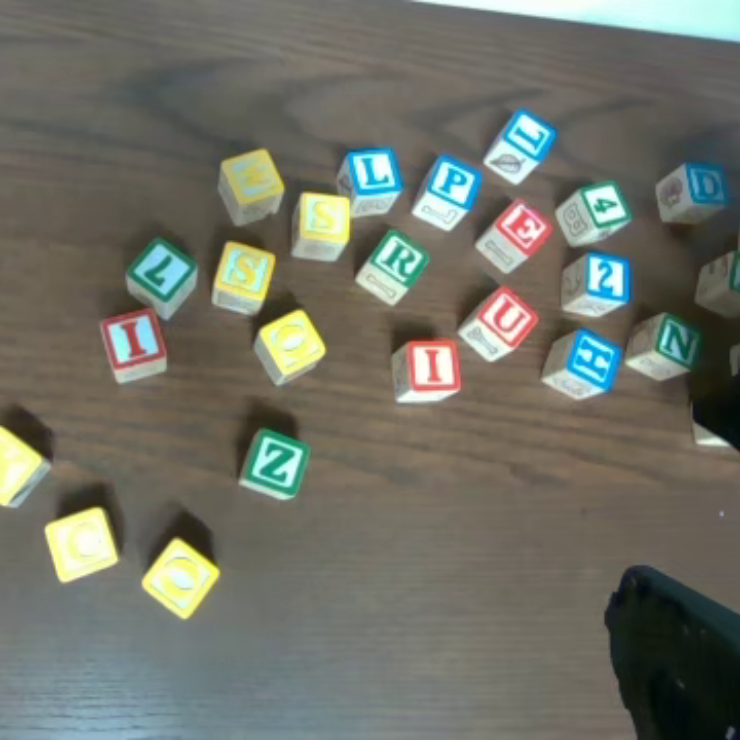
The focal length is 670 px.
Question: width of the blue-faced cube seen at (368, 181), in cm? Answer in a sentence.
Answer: Measured across, the blue-faced cube seen at (368, 181) comes to 3.8 cm.

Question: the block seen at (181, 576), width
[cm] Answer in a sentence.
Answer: The estimated width of the block seen at (181, 576) is 3.0 cm.

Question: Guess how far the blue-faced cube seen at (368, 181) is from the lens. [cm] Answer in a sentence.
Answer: The distance from the camera to the blue-faced cube seen at (368, 181) is 41.0 cm.

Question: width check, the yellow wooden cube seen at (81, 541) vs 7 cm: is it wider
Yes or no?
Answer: no

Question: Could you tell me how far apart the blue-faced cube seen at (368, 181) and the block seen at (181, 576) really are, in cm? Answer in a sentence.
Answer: The block seen at (181, 576) lies at a distance from the blue-faced cube seen at (368, 181) of about 25.4 cm.

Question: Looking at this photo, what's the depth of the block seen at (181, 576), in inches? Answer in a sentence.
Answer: The block seen at (181, 576) is at a depth of 13.4 in.

